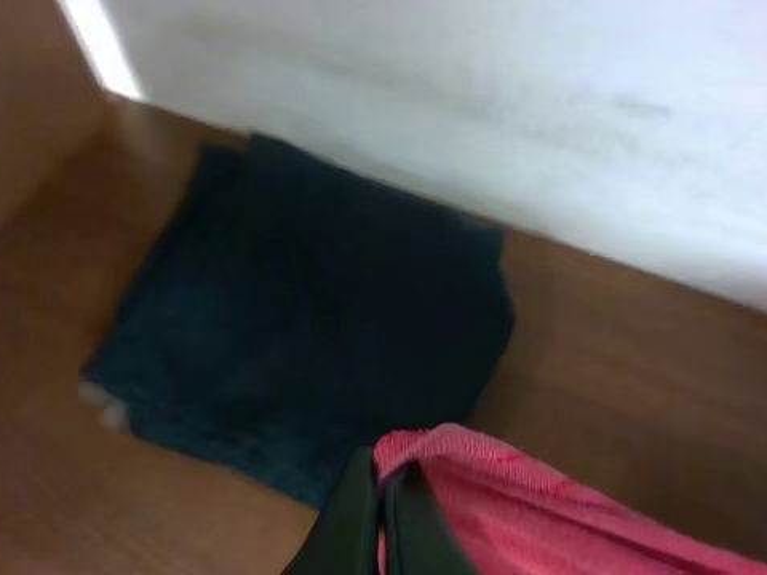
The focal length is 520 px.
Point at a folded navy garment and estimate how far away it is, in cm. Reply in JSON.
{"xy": [307, 337], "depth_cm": 39.1}
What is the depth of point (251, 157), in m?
0.449
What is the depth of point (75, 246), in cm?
50.0
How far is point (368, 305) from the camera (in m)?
0.401
